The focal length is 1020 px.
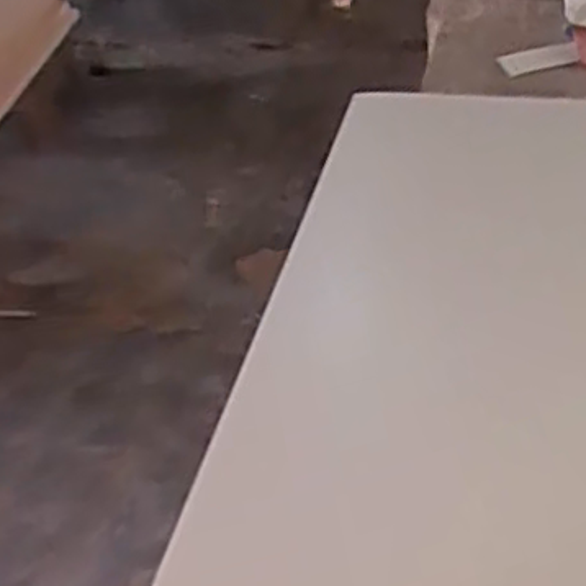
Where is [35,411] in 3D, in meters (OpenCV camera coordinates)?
(-0.463, 0.212, 1.905)

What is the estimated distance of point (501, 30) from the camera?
106.6cm

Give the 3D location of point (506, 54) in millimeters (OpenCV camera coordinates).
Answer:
(226, -252, 1047)

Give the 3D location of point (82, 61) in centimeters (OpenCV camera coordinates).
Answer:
(-58.6, -64.9, 285.6)

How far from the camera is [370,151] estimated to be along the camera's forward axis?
2.992 ft

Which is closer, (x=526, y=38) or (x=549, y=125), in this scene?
(x=549, y=125)

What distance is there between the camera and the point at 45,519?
1.658 meters

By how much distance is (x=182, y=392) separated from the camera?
1906 mm

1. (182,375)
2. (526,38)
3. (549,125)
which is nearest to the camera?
(549,125)

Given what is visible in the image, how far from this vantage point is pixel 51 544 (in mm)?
1609

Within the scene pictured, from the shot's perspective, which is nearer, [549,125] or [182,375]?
[549,125]

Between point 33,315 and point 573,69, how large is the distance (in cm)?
137.4

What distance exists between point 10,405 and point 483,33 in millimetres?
1231

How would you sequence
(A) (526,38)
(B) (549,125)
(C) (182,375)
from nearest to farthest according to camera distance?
(B) (549,125) < (A) (526,38) < (C) (182,375)

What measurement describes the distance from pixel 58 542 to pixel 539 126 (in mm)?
1030

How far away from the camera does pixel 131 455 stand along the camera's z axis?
181.2 cm

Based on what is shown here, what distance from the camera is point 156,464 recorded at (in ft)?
5.884

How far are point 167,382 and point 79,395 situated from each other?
161mm

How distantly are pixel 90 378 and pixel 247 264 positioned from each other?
0.439 m

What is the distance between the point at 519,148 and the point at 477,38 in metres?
0.180

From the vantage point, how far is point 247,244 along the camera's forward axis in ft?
7.375

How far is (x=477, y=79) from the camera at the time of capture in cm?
105.1
